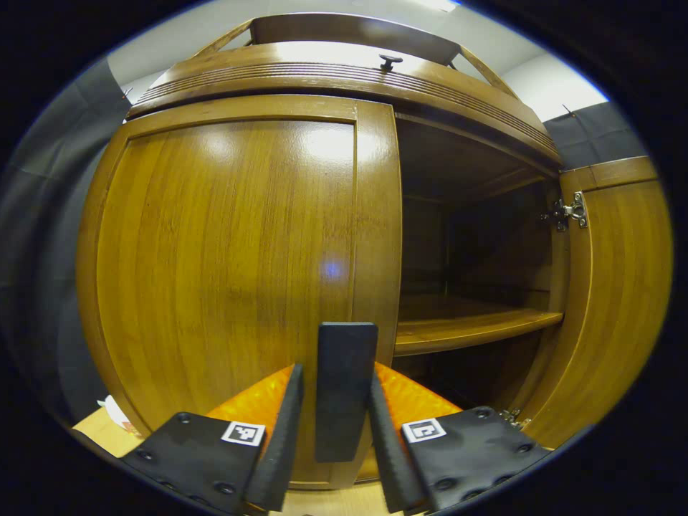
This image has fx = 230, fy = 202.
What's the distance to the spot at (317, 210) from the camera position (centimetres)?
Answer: 15
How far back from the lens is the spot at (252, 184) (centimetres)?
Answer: 14
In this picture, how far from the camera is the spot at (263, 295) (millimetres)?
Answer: 140
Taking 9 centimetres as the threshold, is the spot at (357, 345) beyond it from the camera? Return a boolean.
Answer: True
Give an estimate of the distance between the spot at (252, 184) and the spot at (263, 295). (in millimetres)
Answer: 85
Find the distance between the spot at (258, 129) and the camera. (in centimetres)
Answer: 14
